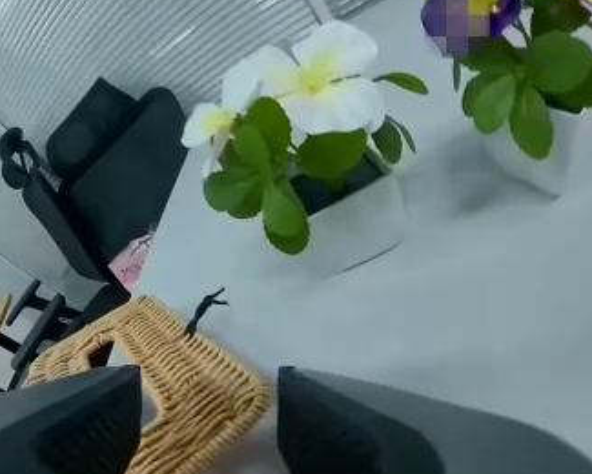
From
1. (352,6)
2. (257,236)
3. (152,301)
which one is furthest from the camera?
(352,6)

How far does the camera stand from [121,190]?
2.293 feet

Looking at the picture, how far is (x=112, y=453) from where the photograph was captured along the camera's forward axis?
5.9cm

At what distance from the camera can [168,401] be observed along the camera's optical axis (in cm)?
12.5

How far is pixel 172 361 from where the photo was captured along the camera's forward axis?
15.2 cm

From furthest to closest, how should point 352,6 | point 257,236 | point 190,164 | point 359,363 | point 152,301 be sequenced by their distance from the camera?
1. point 352,6
2. point 190,164
3. point 257,236
4. point 152,301
5. point 359,363

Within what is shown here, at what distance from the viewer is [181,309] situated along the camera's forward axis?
26.0cm

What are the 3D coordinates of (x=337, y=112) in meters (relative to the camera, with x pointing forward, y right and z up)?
(0.103, 0.017, 0.047)

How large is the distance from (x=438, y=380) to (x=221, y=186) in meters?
0.150

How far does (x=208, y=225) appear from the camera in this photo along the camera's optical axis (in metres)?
0.335

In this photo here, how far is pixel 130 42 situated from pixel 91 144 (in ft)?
1.072

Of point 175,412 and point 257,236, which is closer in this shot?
point 175,412

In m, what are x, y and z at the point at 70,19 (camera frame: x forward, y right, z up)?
(0.465, -0.570, 0.628)

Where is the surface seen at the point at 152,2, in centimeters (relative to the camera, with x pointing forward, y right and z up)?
(50.9, -32.0, 61.3)

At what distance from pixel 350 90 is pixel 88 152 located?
86.6cm

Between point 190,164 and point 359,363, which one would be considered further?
point 190,164

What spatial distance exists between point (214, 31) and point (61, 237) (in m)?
0.865

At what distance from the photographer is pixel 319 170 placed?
120mm

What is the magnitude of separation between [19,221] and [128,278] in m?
1.063

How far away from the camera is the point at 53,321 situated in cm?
51.6

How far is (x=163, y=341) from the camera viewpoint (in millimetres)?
168

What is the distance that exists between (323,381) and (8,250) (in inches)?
79.90
